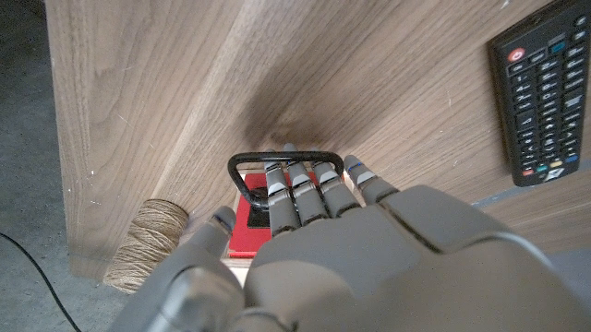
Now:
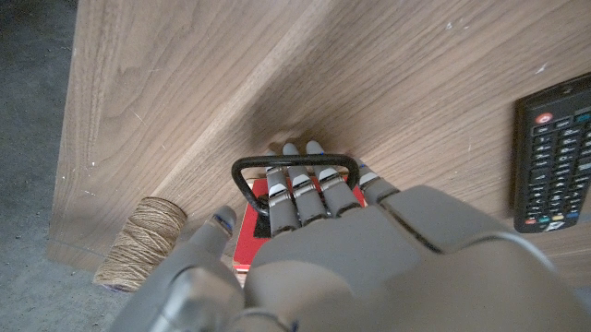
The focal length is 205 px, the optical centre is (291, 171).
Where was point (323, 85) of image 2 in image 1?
[288, 57]
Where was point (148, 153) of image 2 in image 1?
[139, 154]
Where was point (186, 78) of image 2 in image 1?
[157, 72]
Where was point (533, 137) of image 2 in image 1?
[510, 78]
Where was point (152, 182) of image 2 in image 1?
[149, 183]
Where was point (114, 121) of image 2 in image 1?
[102, 126]
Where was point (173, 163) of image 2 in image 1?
[164, 161]
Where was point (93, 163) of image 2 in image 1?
[92, 172]
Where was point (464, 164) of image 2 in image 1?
[447, 121]
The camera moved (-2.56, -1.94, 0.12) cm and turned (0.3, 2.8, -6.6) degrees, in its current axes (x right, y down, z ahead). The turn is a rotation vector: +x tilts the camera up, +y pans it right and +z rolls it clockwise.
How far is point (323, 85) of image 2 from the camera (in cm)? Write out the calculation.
In image 1: (288, 57)
Lens distortion: small, but non-square pixels can throw off triangulation
Depth by eye ≈ 15.9 cm
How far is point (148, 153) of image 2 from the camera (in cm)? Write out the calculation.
In image 1: (139, 154)
Lens distortion: small
Without the rotation = (139, 154) rotated by (-0.3, -2.8, 6.6) degrees = (126, 136)
Disparity in x = 126 − 148 = -22 px
Pixels from centre = 126 − 291 = -165 px
Depth = (focal length × move right − pixels from centre × move ahead) / disparity = (205 × (-2.56) − (-165) × 0.12) / (-22) = (-524.8 − (-19.8)) / (-22) = -505 / (-22) = 23.0 cm
